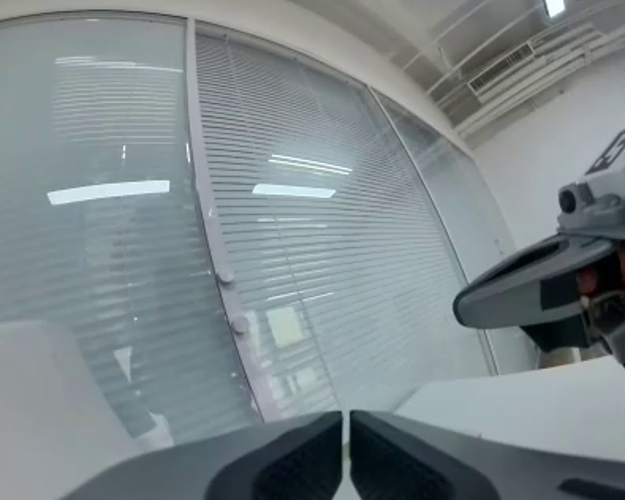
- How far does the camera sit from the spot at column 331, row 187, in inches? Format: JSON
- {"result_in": 28.0}
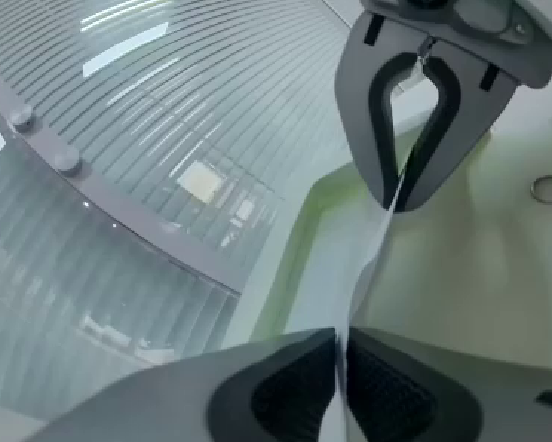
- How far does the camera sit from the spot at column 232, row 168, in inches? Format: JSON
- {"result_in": 12.7}
